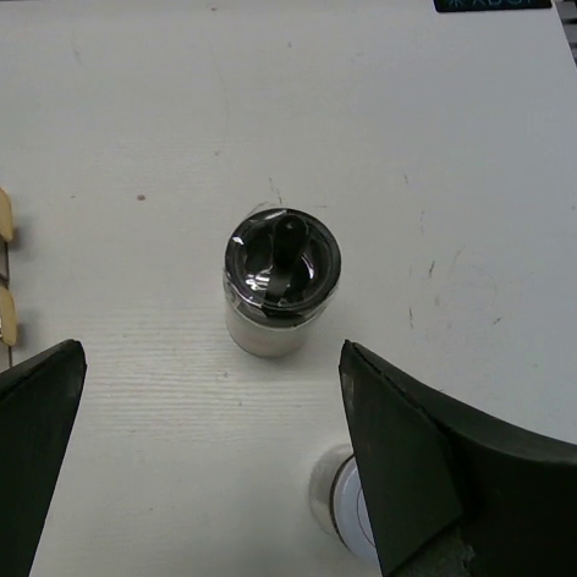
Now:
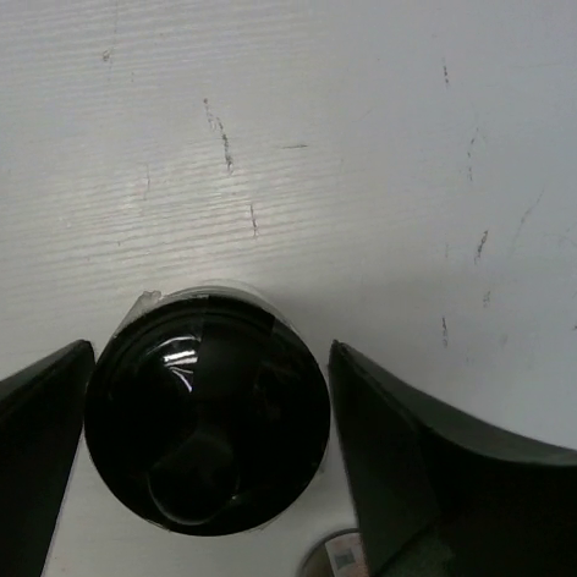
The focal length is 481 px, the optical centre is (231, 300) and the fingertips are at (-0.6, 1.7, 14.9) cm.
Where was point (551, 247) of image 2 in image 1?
[474, 274]
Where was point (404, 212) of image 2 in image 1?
[384, 247]
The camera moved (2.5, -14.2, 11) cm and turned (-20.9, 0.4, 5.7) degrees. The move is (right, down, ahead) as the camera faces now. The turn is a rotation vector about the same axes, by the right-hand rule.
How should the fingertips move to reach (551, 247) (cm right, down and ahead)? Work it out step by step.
Match in image 1: (474, 274)
Lens distortion: small
With the camera's turn undone = (474, 274) rotated by (20.9, -0.4, -5.7) degrees = (481, 59)
Disparity in y = 59 - 247 = -188 px
Pixels from centre = 59 - 300 = -241 px
Depth = (focal length * move down - pixels from centre * move ahead) / disparity = (481 * (-14.2) - (-241) * 11) / (-188) = (-6830.2 - (-2651)) / (-188) = -4179.2 / (-188) = 22.2 cm
Right of the camera ≈ 15.0 cm
Down from the camera ≈ -2.5 cm
Offset = (right, down, depth) - fingertips = (15.0, -2.5, 22.2) - (-0.6, 1.7, 14.9) = (15.6, -4.2, 7.3) cm
If I closed now, would that point be between the fingertips? no
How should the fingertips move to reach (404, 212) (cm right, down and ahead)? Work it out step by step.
Match in image 1: (384, 247)
Lens distortion: small
With the camera's turn undone = (384, 247) rotated by (20.9, -0.4, -5.7) degrees = (383, 36)
Disparity in y = 36 - 212 = -176 px
Pixels from centre = 36 - 300 = -264 px
Depth = (focal length * move down - pixels from centre * move ahead) / disparity = (481 * (-14.2) - (-264) * 11) / (-176) = (-6830.2 - (-2904)) / (-176) = -3926.2 / (-176) = 22.3 cm
Right of the camera = (x - centre x) * depth / focal length = (404 - 231) * 22.3 / 481 = 8.0 cm
Down from the camera = (y - centre y) * depth / focal length = (212 - 300) * 22.3 / 481 = -4.1 cm
Offset = (right, down, depth) - fingertips = (8.0, -4.1, 22.3) - (-0.6, 1.7, 14.9) = (8.6, -5.8, 7.4) cm
If I closed now, would that point be between the fingertips? no
